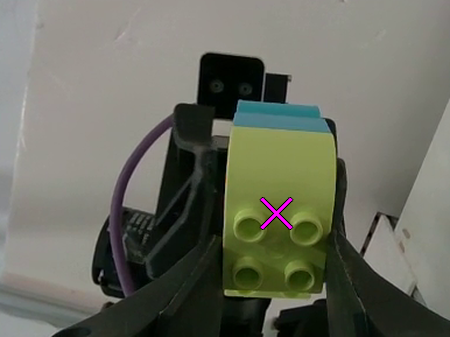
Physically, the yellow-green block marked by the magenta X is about 0.05 meters in length.
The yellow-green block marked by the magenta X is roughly 0.03 meters across.
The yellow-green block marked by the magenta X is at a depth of 0.13 meters.
